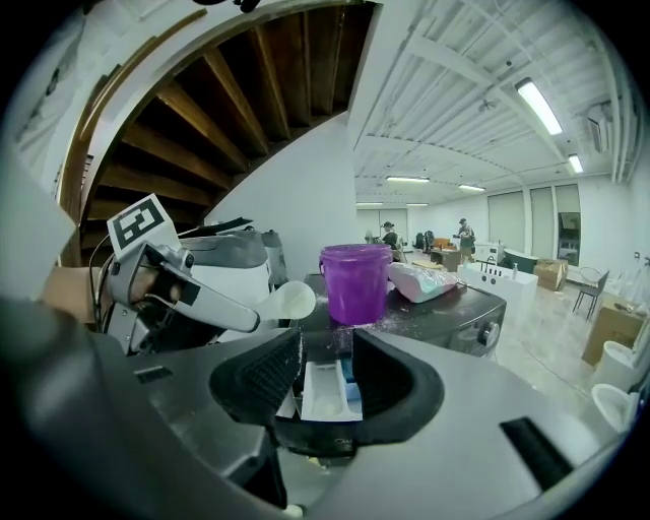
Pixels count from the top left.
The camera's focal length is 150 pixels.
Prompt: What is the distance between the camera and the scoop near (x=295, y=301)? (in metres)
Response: 0.174 metres

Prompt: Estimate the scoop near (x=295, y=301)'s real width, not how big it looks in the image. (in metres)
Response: 0.038 metres

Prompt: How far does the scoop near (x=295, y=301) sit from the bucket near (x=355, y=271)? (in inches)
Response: 5.9 inches

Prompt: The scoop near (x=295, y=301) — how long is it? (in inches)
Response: 2.6 inches

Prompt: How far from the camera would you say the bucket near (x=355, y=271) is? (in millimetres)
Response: 291 millimetres

